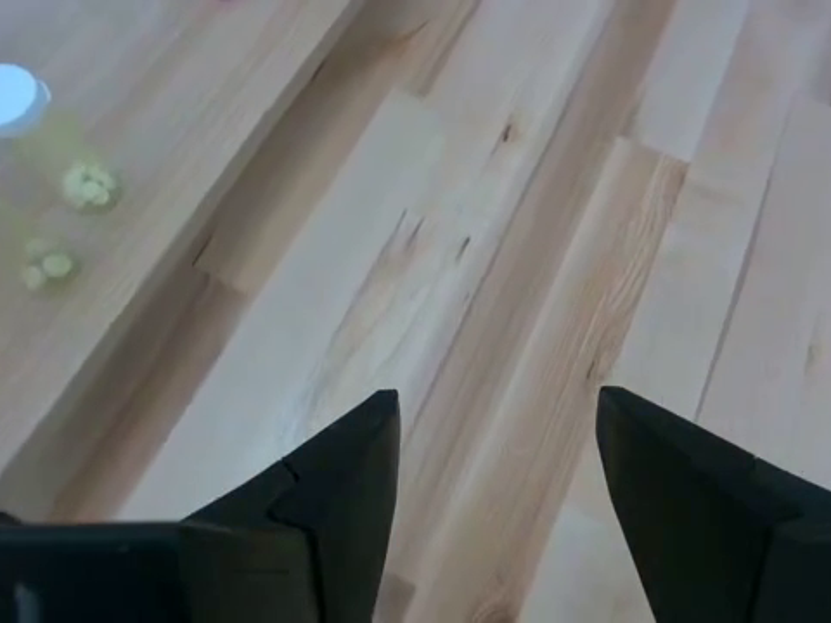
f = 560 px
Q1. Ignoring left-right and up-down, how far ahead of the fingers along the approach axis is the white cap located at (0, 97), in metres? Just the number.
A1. 0.107

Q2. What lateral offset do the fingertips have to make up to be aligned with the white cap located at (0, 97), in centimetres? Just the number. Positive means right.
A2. -16.3

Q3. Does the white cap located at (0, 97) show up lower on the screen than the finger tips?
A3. no

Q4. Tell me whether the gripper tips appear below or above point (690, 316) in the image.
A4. below

